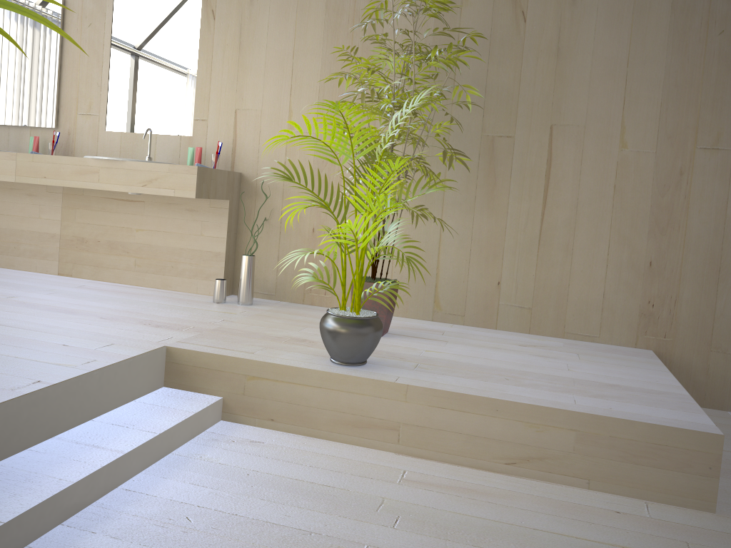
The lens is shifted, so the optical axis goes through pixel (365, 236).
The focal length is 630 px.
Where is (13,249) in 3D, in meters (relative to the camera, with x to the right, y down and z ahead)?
(-2.38, 0.09, 4.27)

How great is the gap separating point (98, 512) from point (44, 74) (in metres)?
3.47

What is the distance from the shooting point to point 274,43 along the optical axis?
3.88 m

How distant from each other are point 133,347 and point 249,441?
619 mm

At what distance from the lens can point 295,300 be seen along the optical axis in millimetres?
3892

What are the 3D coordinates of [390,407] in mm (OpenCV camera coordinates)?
(92, 639, 2352)

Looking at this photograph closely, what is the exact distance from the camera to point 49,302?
3.28 meters

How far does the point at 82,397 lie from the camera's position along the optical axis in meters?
2.12

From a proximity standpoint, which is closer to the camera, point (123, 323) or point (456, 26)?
point (123, 323)

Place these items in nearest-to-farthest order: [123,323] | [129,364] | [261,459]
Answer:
[261,459] < [129,364] < [123,323]

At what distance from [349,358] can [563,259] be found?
156 cm

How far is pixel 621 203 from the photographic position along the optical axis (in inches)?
133

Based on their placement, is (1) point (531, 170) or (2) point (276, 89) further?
(2) point (276, 89)

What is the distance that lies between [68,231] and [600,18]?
349cm

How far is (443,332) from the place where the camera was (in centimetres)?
336

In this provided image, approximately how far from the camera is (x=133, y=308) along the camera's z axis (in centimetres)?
330

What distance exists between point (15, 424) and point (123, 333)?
0.90m

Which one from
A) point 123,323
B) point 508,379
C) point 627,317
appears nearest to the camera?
point 508,379

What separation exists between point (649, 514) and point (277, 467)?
4.01 ft

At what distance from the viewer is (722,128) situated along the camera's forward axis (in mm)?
3246

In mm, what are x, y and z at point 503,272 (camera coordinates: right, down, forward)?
(777, 207, 3556)

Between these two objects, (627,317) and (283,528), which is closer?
(283,528)

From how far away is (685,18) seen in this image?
10.7 feet
